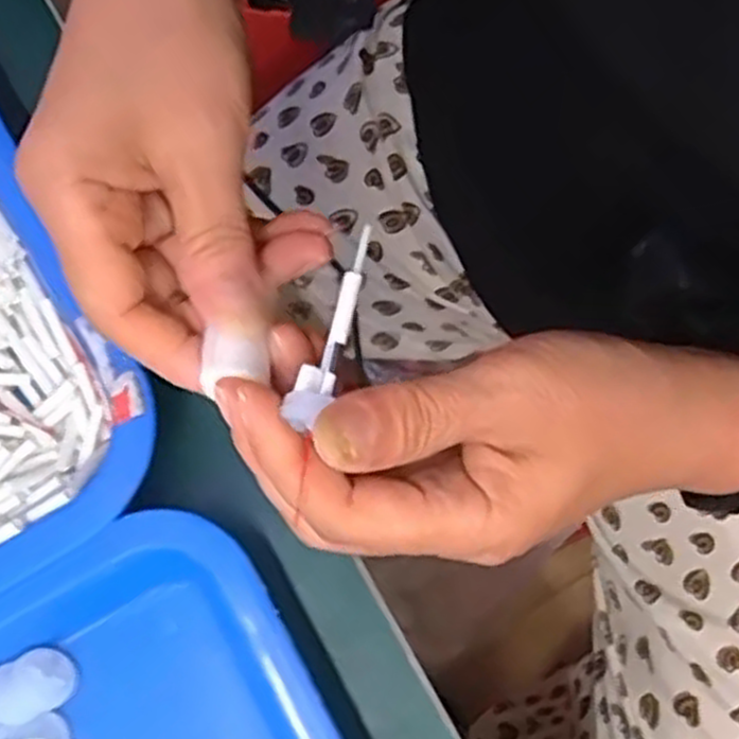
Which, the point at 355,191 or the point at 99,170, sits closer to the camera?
the point at 99,170

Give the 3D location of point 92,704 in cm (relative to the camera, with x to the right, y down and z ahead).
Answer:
(-9.9, 12.0, 30.7)

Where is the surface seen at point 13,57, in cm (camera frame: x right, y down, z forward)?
(-18.6, -16.3, 44.1)

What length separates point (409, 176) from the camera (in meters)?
0.510

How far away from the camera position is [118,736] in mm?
305

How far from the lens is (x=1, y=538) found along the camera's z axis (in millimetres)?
293

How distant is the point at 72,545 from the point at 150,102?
152 mm

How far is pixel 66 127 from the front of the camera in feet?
0.747

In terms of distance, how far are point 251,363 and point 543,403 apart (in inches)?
3.24

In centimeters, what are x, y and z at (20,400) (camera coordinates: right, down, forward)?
(-13.5, 1.2, 33.0)

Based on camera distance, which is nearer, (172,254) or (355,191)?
(172,254)

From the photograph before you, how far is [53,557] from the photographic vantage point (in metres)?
0.290

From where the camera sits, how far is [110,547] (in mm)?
292

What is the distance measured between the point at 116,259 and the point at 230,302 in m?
0.034

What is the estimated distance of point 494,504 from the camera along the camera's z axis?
0.734ft

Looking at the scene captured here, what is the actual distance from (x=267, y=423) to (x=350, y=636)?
129 mm

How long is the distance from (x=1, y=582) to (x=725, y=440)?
0.777 ft

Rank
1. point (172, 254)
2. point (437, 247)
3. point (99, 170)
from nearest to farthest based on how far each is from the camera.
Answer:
point (99, 170)
point (172, 254)
point (437, 247)

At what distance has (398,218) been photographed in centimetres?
52.8

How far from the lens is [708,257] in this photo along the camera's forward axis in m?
0.286

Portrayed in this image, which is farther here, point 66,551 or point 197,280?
point 66,551

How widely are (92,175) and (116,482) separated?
11.3 centimetres

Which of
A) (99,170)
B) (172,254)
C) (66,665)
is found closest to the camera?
(99,170)
